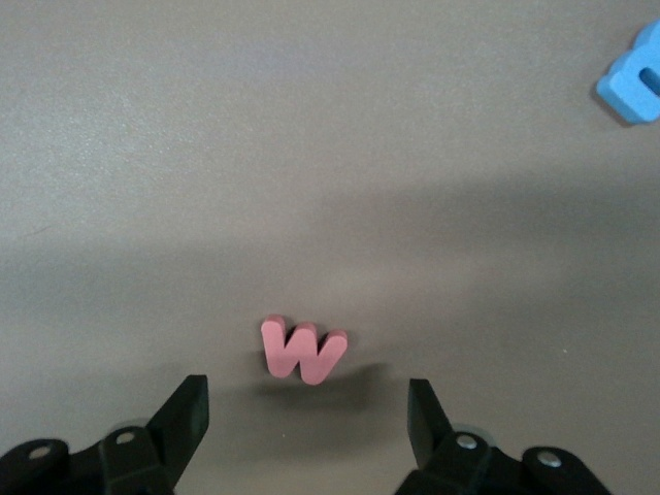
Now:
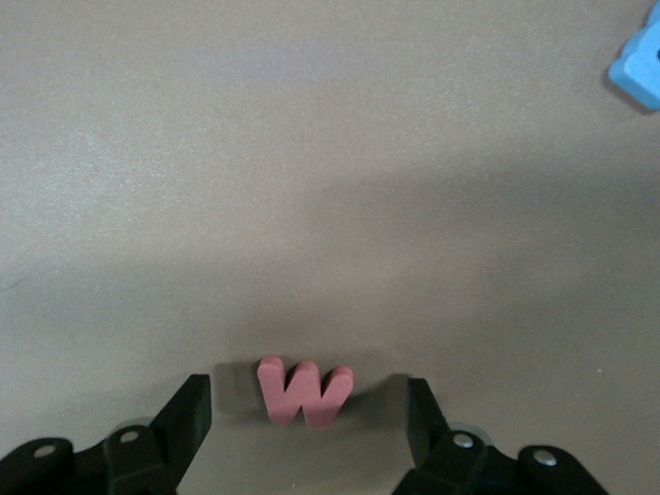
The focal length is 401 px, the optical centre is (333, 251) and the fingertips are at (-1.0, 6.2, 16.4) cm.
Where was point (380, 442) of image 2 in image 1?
[372, 412]
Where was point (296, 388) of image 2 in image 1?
[294, 345]
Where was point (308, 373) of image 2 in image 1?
[307, 333]
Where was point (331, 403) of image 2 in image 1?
[326, 360]
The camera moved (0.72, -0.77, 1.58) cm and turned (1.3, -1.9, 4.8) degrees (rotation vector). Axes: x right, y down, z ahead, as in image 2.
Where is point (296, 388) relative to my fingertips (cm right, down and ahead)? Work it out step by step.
In image 1: (294, 345)
Lens distortion: small
Without the rotation = (294, 345) rotated by (-1.3, 1.9, -4.8) degrees = (316, 357)
Shift in y = 357 − 388 = -31 px
Pixels from centre = 357 − 251 = 106 px
Depth = (focal length × move down − pixels from centre × move ahead) / shift = (401 × (-0.77) − 106 × 1.58) / (-31) = (-308.77 − 167.48) / (-31) = -476.25 / (-31) = 15.4 cm
Right of the camera = (x − centre x) × depth / focal length = (296 − 333) × 15.4 / 401 = -1.4 cm
Down from the camera = (y − centre y) × depth / focal length = (388 − 251) × 15.4 / 401 = 5.3 cm
Offset = (right, down, depth) − fingertips = (-1.4, 5.3, 15.4) − (-1.0, 6.2, 16.4) = (-0.4, -0.9, -1.0) cm
If I closed now, would that point be between the fingertips? maybe
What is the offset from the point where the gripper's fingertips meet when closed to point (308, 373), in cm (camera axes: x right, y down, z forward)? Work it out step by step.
In image 1: (307, 333)
Lens distortion: small
Without the rotation = (307, 333) rotated by (-1.3, 1.9, -4.8) degrees = (328, 344)
Shift in y = 344 − 373 = -29 px
Pixels from centre = 344 − 251 = 93 px
Depth = (focal length × move down − pixels from centre × move ahead) / shift = (401 × (-0.77) − 93 × 1.58) / (-29) = (-308.77 − 146.94) / (-29) = -455.71 / (-29) = 15.7 cm
Right of the camera = (x − centre x) × depth / focal length = (308 − 333) × 15.7 / 401 = -1.0 cm
Down from the camera = (y − centre y) × depth / focal length = (373 − 251) × 15.7 / 401 = 4.8 cm
Offset = (right, down, depth) − fingertips = (-1.0, 4.8, 15.7) − (-1.0, 6.2, 16.4) = (0.0, -1.4, -0.7) cm
If I closed now, would that point be between the fingertips? maybe
